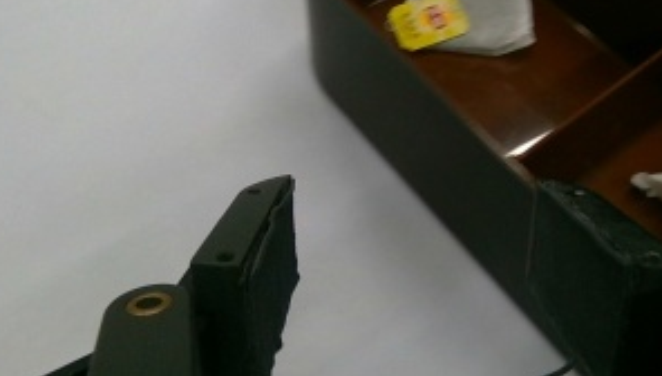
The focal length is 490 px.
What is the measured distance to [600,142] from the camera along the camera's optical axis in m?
0.18

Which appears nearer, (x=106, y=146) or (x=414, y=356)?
(x=414, y=356)

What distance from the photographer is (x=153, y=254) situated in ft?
0.61

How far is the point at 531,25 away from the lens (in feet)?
0.75

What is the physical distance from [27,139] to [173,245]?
3.17 inches

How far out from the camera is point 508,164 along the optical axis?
12.6cm

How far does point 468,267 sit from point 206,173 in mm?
109

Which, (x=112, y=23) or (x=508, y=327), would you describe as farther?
(x=112, y=23)

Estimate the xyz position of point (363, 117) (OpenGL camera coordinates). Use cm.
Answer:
(1.3, 2.8, -19.4)

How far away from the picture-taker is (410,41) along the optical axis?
8.60 inches

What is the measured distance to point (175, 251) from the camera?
18.6 centimetres

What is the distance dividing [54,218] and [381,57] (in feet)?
0.45

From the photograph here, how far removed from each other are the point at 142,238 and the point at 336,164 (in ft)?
0.26

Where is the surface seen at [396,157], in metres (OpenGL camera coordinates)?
(0.026, 0.012, -0.188)

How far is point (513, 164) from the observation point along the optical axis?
12.6 centimetres

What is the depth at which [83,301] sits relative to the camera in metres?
0.18

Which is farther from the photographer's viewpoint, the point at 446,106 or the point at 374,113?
the point at 374,113
